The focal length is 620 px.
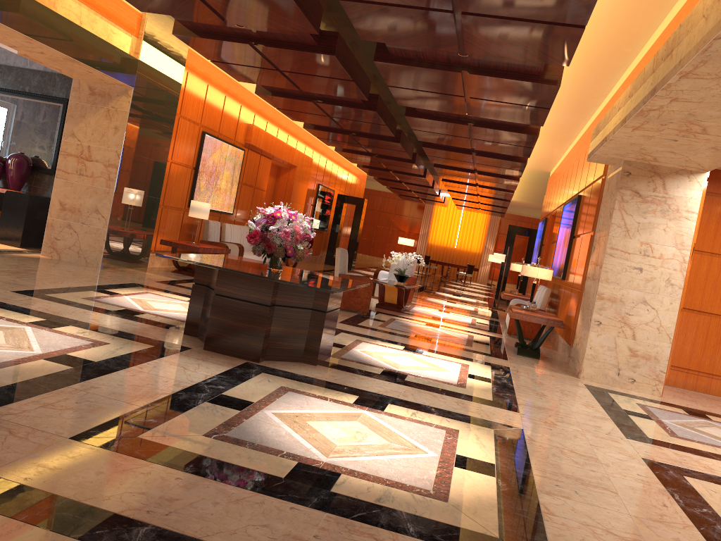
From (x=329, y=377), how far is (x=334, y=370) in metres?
0.31

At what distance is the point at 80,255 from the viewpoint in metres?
9.39

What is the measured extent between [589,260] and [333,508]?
677 cm

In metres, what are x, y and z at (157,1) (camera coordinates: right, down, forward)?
(-2.19, -2.62, 6.72)

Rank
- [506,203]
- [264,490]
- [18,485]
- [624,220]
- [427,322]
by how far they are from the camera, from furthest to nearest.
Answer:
[506,203], [427,322], [624,220], [264,490], [18,485]

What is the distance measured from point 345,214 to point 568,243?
565 inches

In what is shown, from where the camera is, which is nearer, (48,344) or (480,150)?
(48,344)

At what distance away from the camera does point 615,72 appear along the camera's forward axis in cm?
888

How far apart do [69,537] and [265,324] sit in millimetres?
3127

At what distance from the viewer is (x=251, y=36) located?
7.69 metres

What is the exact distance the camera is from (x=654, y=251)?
7.51m

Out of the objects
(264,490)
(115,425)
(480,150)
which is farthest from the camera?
(480,150)

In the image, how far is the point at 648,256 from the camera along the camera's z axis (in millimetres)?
7523

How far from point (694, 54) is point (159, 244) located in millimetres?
9078

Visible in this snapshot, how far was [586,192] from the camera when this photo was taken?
32.5ft

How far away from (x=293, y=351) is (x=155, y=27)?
633cm

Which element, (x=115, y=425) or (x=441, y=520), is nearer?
(x=441, y=520)

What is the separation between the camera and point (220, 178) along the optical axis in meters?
12.7

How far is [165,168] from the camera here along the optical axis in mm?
10550

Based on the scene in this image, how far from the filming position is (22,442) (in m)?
2.86

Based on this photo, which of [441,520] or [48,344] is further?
[48,344]

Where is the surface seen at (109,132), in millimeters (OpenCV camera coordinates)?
(-3755, -1697, 9334)

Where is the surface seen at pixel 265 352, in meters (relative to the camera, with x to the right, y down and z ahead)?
(-0.82, 0.93, 5.40)
